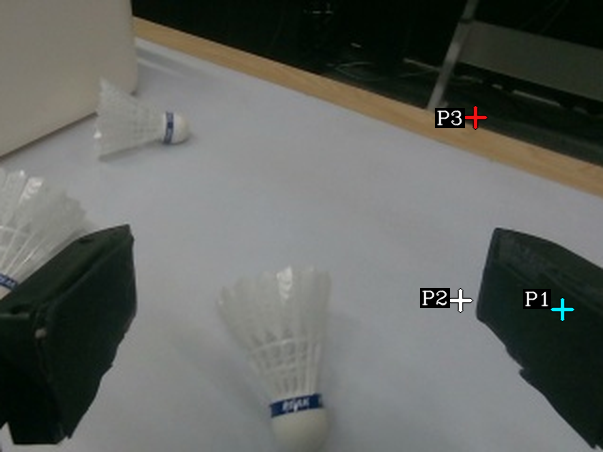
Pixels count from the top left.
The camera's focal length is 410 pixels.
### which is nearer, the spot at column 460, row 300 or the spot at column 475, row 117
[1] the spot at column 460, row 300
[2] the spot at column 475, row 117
1

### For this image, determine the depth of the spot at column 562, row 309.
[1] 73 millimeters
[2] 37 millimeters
1

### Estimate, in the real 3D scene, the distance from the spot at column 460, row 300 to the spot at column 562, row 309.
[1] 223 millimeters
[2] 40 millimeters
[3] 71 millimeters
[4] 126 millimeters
1

